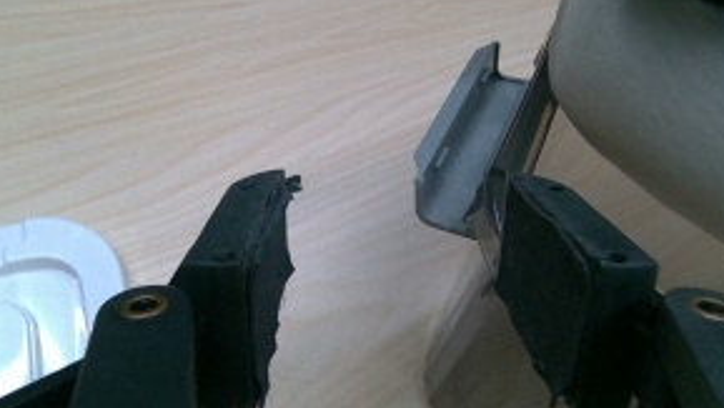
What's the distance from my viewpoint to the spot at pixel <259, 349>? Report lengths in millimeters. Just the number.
80
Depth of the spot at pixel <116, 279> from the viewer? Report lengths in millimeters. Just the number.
229
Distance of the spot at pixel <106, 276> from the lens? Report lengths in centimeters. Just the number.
22.8
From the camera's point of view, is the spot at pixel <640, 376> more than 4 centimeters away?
yes
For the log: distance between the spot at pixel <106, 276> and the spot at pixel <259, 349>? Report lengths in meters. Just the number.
0.175
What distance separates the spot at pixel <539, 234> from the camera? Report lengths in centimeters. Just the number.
8.7
